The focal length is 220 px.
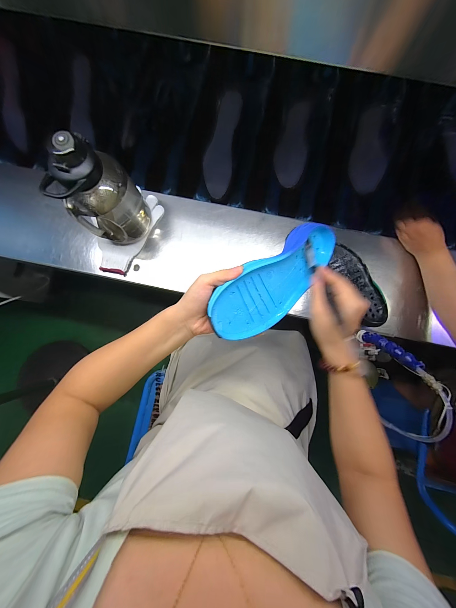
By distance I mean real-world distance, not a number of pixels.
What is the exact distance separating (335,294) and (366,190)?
0.39 meters

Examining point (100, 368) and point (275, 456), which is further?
point (100, 368)

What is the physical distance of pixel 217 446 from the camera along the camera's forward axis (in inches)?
7.97

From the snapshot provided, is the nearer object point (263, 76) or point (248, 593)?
point (248, 593)

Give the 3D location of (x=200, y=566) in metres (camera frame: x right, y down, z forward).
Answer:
(-0.018, 0.175, 0.146)

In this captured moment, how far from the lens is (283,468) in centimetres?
19.7

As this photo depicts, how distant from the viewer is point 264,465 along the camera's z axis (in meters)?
0.19

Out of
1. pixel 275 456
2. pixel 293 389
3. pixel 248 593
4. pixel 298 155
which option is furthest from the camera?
pixel 298 155

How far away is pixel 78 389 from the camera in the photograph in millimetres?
280

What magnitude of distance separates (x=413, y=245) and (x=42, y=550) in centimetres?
70.6

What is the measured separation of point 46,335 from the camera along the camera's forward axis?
3.498 ft

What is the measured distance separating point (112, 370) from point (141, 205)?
380 millimetres

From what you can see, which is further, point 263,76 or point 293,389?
point 263,76

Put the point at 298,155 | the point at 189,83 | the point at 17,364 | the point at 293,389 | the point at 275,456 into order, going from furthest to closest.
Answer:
the point at 17,364
the point at 189,83
the point at 298,155
the point at 293,389
the point at 275,456

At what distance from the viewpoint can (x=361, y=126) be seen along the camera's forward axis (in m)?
0.54

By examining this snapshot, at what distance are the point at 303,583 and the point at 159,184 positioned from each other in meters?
0.74

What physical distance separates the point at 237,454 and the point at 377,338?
393mm

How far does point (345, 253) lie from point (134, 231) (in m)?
0.49

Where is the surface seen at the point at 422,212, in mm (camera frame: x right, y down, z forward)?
(447, -211, 501)

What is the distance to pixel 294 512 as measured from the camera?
165 millimetres

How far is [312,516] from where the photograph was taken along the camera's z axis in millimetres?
164

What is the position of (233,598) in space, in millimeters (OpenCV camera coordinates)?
(3, 186, 138)

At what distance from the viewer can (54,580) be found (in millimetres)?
128
